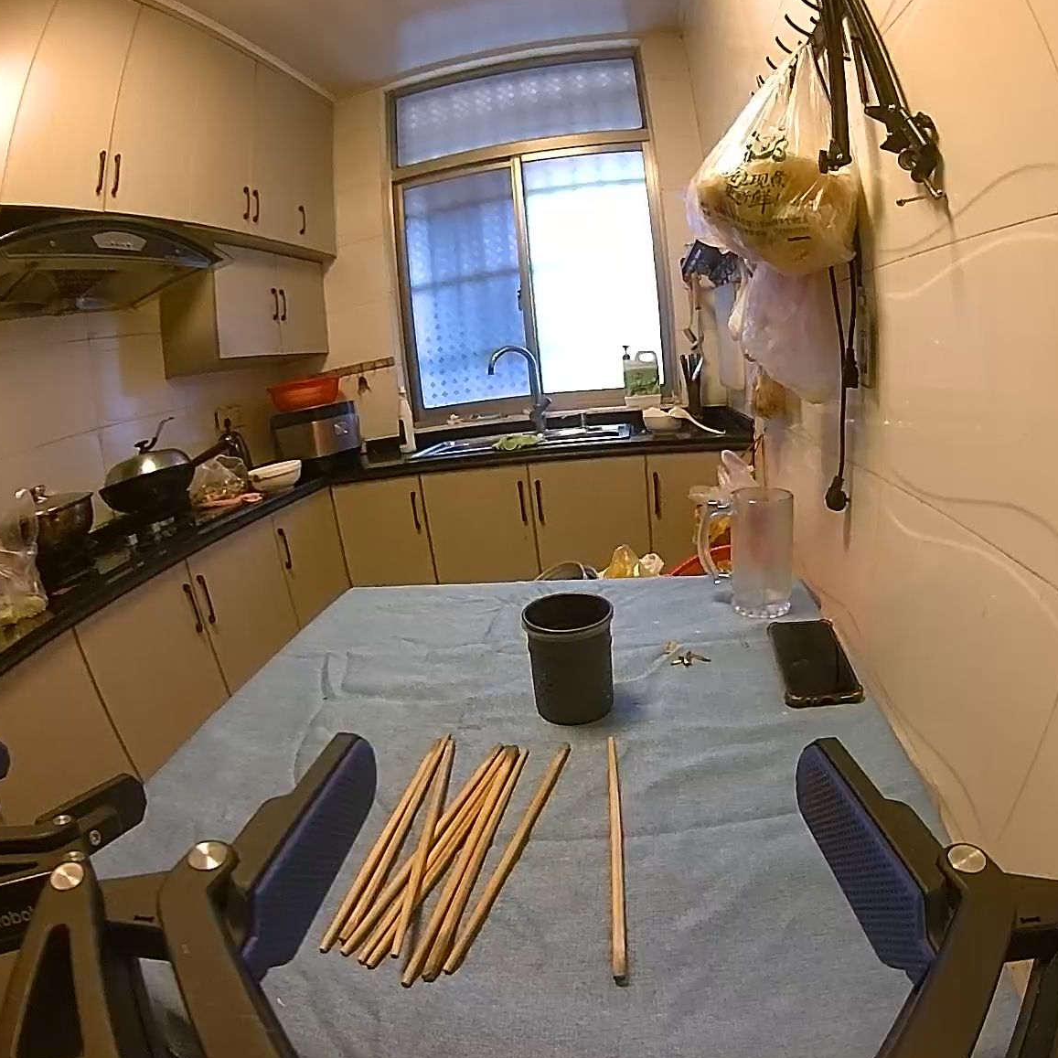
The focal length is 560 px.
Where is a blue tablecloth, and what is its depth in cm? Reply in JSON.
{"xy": [720, 851], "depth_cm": 34.7}
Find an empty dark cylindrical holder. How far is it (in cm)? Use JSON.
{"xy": [569, 659], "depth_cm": 48.1}
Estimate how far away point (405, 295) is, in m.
2.169
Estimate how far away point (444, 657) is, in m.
0.641
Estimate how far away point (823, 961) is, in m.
0.250
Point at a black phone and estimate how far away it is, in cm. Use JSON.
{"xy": [816, 664], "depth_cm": 54.8}
